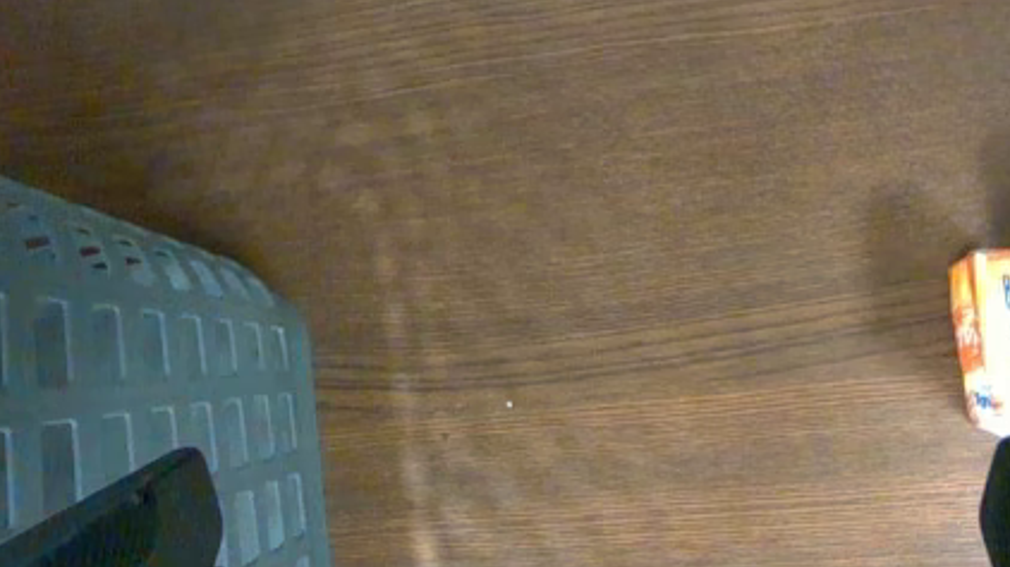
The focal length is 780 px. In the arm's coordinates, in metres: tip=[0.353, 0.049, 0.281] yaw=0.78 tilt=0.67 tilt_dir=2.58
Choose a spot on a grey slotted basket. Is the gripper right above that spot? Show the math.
Grey slotted basket: at (63, 345)
Going straight down, the gripper lands at: (706, 398)
Error right in the picture ≈ -0.178 m
Error up in the picture ≈ 0.019 m
Picture right, in the arm's axes = (cos(yaw), sin(yaw)) = (cos(0.78), sin(0.78)) = (0.711, 0.703)
Picture up, in the arm's axes = (-sin(yaw), cos(yaw)) = (-0.703, 0.711)
Move = error right * picture right + error up * picture up = -0.178 * (0.711, 0.703) + 0.019 * (-0.703, 0.711) = (-0.140, -0.112) m
Target = tip + move = (0.353, 0.049) + (-0.140, -0.112) = (0.213, -0.063) m
Distance to move = sqrt((-0.140)^2 + (-0.112)^2) = 0.179 m
Lined up (within 0.02 m)? 0.179 >= 0.02, so no
